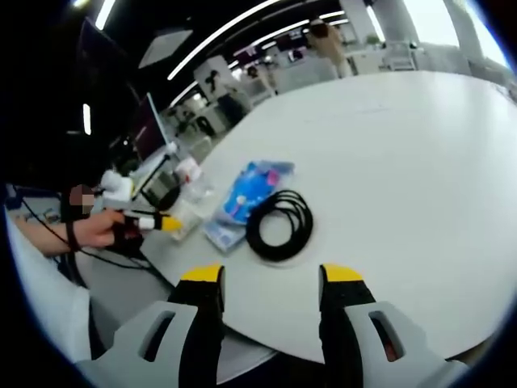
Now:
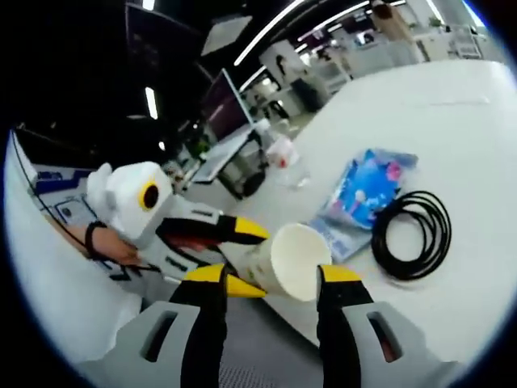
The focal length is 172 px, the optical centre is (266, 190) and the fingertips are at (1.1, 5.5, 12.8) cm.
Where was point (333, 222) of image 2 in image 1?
[222, 222]
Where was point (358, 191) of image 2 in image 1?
[239, 196]
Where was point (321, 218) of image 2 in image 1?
[214, 220]
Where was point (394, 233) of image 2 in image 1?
[267, 225]
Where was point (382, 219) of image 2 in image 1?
[255, 215]
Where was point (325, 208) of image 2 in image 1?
[217, 212]
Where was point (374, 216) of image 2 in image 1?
[250, 214]
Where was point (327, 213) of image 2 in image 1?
[216, 216]
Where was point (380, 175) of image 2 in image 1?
[260, 182]
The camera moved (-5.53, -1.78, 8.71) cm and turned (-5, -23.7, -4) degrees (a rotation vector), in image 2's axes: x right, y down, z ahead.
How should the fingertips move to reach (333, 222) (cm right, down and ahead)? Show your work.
In image 1: (222, 222)
Lens distortion: too large to triangulate
Estimated depth ≈ 25.3 cm
Right of the camera ≈ 10.6 cm
Down from the camera ≈ 5.1 cm
From the fingertips = (right, down, depth) - fingertips = (10.6, 5.1, 25.3) - (1.1, 5.5, 12.8) = (9.5, -0.4, 12.5) cm
Between the fingers? no
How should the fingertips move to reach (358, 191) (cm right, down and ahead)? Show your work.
In image 1: (239, 196)
Lens distortion: too large to triangulate
Estimated depth ≈ 23.5 cm
Right of the camera ≈ 14.0 cm
Down from the camera ≈ 0.1 cm
From the fingertips = (right, down, depth) - fingertips = (14.0, 0.1, 23.5) - (1.1, 5.5, 12.8) = (12.9, -5.4, 10.7) cm
Between the fingers? no
